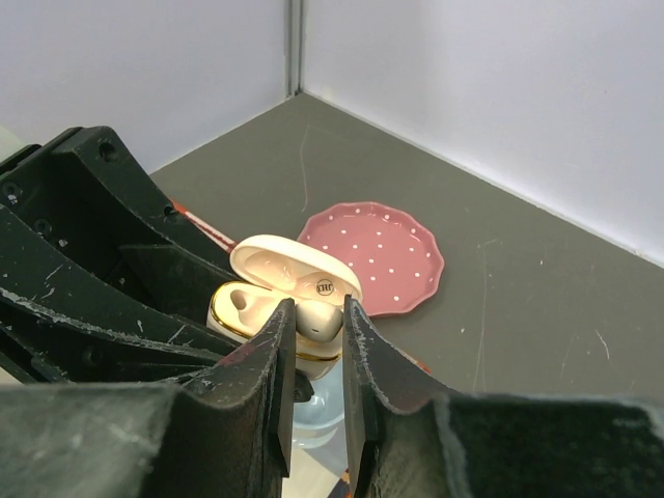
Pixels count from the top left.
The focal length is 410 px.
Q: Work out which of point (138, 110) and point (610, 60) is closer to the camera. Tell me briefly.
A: Point (610, 60) is the nearer one.
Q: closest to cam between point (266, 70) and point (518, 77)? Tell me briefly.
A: Point (518, 77), by the look of it.
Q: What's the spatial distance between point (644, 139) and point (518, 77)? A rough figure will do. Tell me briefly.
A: About 8in, straight-line.
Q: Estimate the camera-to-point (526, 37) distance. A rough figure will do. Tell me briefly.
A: Estimated at 23in.
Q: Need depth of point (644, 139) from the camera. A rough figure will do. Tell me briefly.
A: Approximately 22in.
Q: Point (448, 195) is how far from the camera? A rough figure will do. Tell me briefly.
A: 26in.
